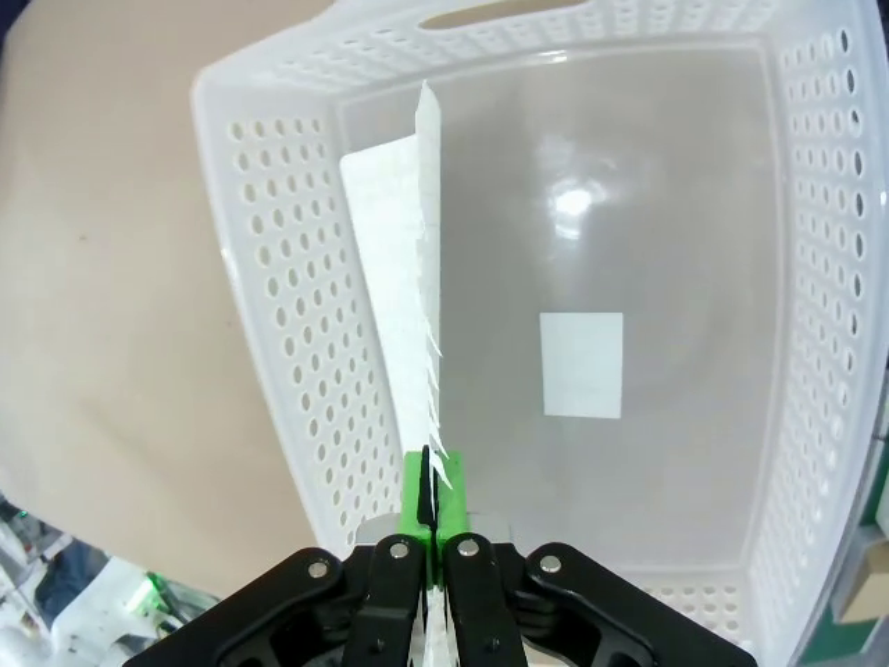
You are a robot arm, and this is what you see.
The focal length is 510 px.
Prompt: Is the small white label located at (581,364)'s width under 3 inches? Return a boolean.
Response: true

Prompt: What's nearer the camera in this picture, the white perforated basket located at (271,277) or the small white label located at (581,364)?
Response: the white perforated basket

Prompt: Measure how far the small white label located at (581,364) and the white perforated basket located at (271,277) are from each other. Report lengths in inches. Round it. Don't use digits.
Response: five inches

